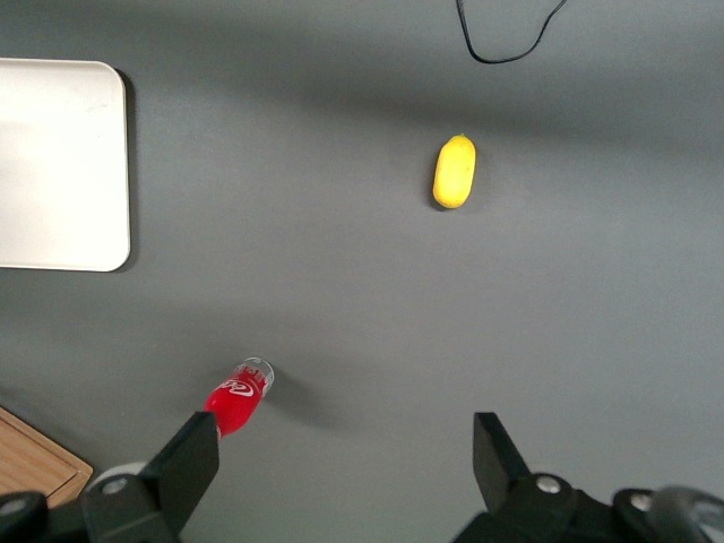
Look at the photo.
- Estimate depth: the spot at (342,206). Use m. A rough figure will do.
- 0.57 m.
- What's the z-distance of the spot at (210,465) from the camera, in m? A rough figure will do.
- 0.14 m.
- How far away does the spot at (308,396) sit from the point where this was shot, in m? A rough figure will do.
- 0.61 m.
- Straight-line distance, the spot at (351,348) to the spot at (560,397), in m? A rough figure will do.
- 0.29 m.
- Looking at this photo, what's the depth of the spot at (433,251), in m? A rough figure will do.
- 0.58 m.
